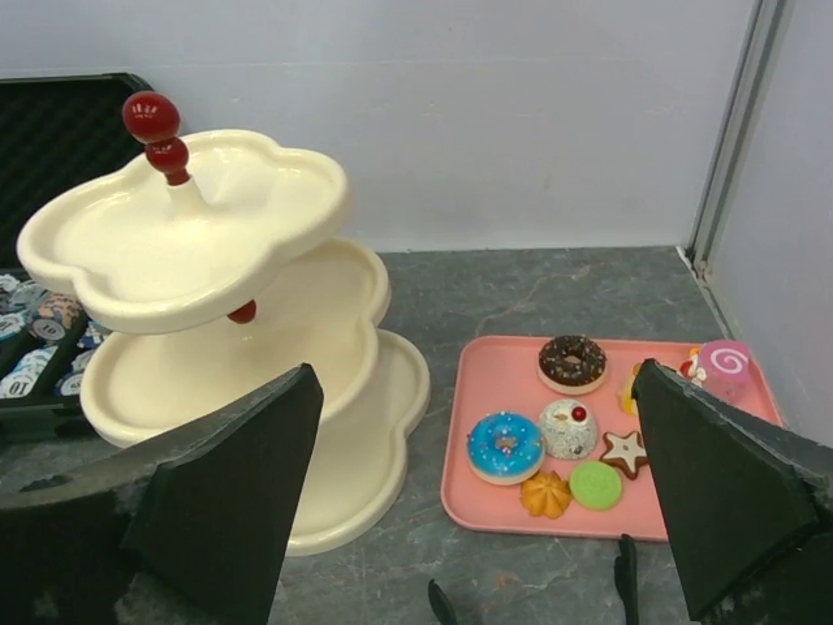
the pink tray at (499, 384) is the destination; in depth from the camera, the cream stand at (195, 241) goes farther
Horizontally in the image, the cream stand at (195, 241) is, relative to the small yellow pastry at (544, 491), to the left.
From the camera's view, the pink tray at (499, 384) is located, with respect to the hand, on the right.
The answer for where the cream stand at (195, 241) is vertically in the image relative to the small yellow pastry is up.
The pink tray at (499, 384) is the target; the vertical direction the cream stand at (195, 241) needs to travel in the image is down.
